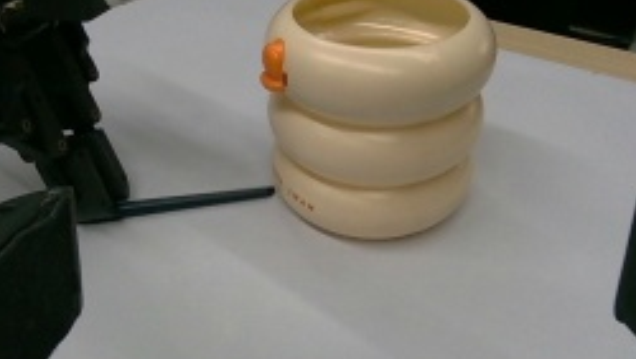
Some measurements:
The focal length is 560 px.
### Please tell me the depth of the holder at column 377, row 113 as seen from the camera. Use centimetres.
Around 21.9 cm.

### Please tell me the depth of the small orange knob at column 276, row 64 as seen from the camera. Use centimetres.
Around 22.7 cm.

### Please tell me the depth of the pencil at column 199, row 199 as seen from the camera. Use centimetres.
Around 29.1 cm.

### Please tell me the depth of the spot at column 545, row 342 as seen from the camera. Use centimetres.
Around 22.5 cm.

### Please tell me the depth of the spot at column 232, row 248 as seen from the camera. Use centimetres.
Around 26.7 cm.

